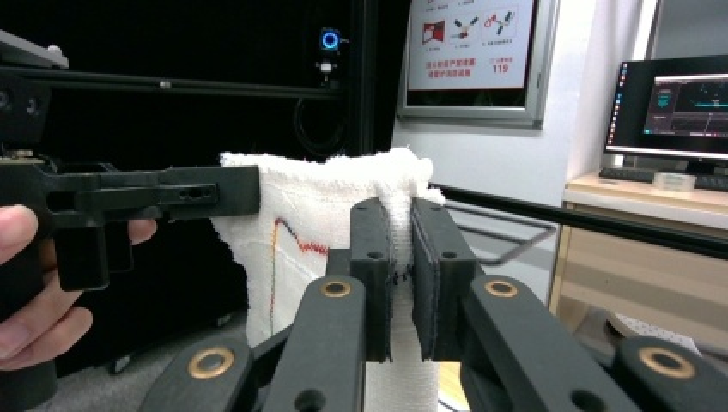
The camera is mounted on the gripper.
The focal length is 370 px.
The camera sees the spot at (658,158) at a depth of 141.5 centimeters.
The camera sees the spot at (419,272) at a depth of 8.7 centimeters.
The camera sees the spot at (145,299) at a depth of 131.3 centimeters.
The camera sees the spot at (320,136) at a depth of 153.7 centimeters.
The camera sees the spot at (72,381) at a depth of 129.1 centimeters.
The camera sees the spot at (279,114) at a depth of 140.4 centimeters.
